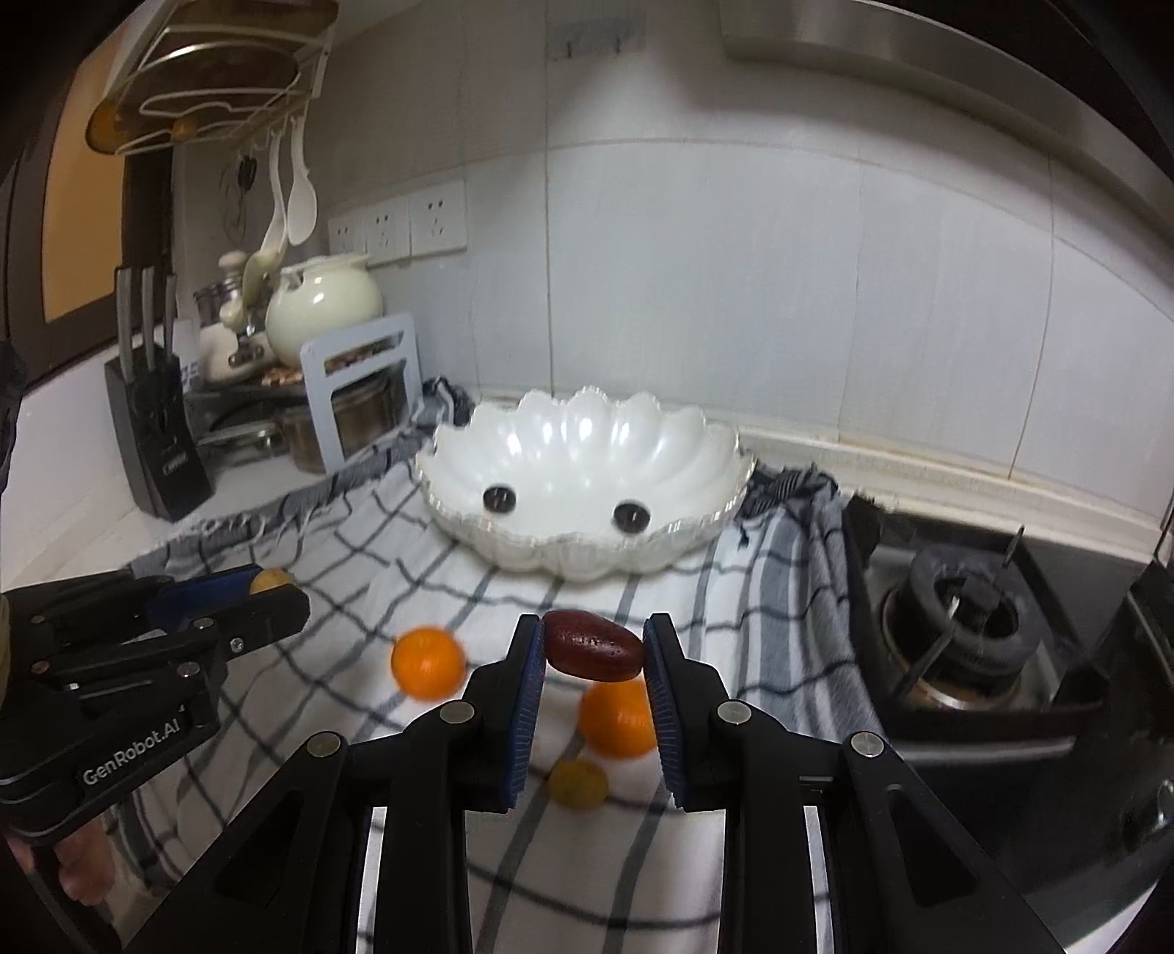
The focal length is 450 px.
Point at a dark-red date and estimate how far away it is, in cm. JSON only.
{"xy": [593, 646], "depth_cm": 11.8}
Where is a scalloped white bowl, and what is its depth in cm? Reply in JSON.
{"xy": [660, 448], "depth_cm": 46.7}
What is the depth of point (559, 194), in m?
0.41
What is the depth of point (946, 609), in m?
0.23
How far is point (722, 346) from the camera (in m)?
0.45
